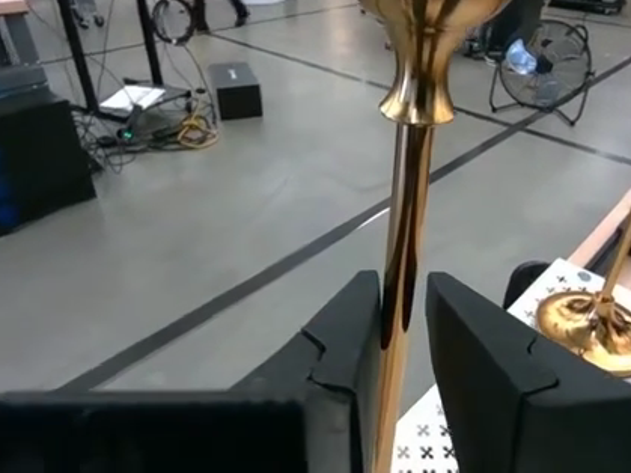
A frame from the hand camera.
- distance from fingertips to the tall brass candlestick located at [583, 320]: 0.221 meters
